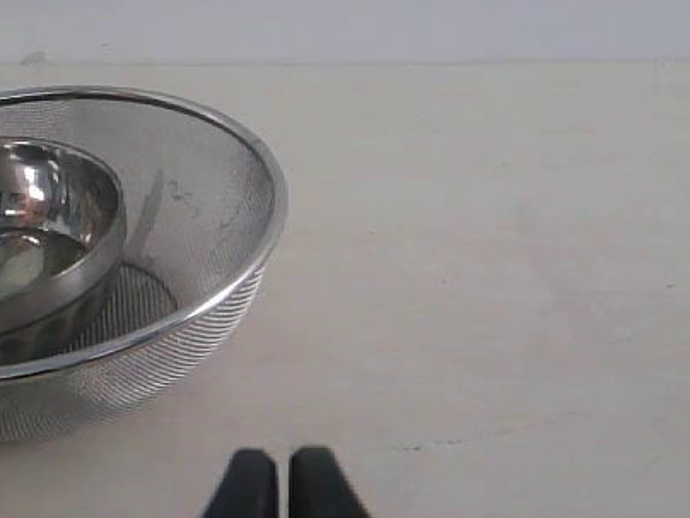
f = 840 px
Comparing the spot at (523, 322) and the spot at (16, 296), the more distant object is the spot at (523, 322).
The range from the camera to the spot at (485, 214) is 49.2 cm.
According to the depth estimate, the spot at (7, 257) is 38.2 cm from the camera.
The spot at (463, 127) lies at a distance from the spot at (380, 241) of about 15.2 cm.
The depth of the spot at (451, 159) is 54.4 cm.
